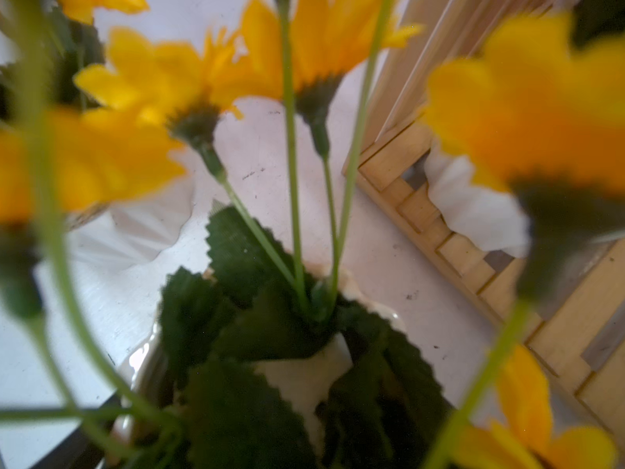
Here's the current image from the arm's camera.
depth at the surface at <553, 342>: 0.157 metres
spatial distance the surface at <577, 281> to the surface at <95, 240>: 0.259 metres
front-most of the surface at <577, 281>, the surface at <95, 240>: the surface at <95, 240>
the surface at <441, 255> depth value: 0.165 metres
